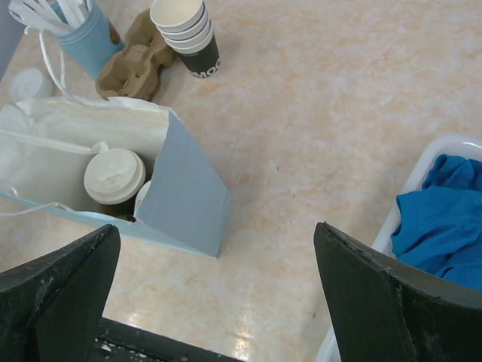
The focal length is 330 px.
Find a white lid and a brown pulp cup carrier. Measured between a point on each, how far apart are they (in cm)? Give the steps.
White lid: pixel (115, 170), depth: about 47.4 cm
Brown pulp cup carrier: pixel (128, 75), depth: about 66.3 cm
Gap in the image plane: about 20.4 cm
Depth gap = 66.3 - 47.4 = 18.9 cm
Straight-line distance = sqrt(gap in the image plane^2 + depth gap^2) = sqrt(20.4^2 + 18.9^2) = 27.8 cm
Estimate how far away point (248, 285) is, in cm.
50.5
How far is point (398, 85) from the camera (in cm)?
55.0
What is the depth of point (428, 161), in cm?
39.6
